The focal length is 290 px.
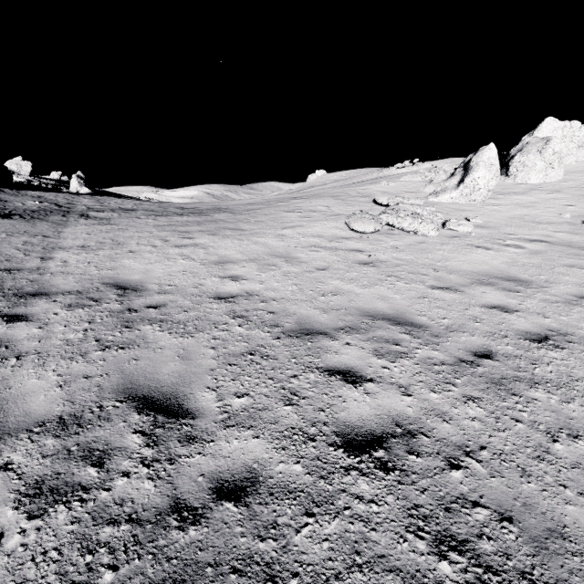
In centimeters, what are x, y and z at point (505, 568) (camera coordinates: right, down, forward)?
(155, 200, 212)

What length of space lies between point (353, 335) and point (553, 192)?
50.4 ft

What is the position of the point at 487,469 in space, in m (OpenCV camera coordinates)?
(1.91, 1.73, 2.85)

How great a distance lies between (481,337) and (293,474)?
4110 millimetres

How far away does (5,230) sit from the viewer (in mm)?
11094

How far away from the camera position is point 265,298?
6242 mm

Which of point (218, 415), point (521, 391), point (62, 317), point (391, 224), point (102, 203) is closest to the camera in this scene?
point (218, 415)

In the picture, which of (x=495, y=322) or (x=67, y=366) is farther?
(x=495, y=322)

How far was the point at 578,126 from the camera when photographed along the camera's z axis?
15602 mm

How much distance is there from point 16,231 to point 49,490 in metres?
12.7

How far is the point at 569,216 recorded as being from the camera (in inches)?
457

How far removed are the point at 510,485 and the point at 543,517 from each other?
0.94 ft

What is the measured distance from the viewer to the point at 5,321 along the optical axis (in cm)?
507

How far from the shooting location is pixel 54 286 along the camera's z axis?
6582 millimetres

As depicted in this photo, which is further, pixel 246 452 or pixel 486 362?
pixel 486 362

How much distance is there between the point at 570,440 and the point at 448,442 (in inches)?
55.0

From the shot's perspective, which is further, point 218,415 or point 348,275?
point 348,275

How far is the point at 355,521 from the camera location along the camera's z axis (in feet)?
7.75

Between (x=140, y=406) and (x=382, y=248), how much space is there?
799 cm

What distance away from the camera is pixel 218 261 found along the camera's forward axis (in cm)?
823

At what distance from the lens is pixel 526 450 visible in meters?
3.07

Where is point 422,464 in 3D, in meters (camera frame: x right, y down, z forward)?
(1.29, 1.69, 2.88)

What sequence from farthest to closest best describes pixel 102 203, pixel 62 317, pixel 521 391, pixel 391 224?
pixel 102 203 → pixel 391 224 → pixel 62 317 → pixel 521 391
